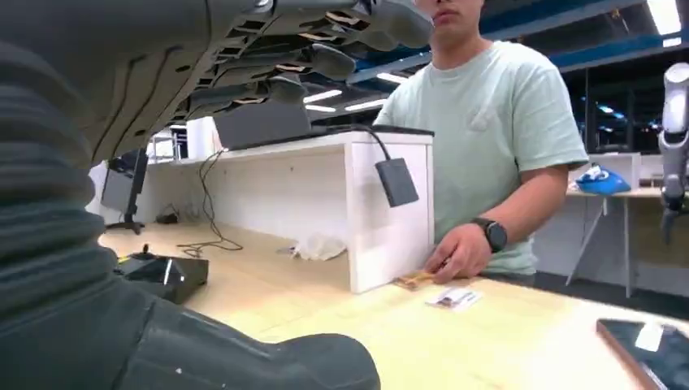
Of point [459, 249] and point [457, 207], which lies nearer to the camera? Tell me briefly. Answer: It's point [459, 249].
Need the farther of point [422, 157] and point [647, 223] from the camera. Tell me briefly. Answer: Point [647, 223] is further away.
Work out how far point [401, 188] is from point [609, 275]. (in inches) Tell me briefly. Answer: 103.4 inches
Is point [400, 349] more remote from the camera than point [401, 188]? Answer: no
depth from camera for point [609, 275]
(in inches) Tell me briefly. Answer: The camera is 93.9 inches from point [609, 275].
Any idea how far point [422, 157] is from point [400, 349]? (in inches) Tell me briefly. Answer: 13.2 inches
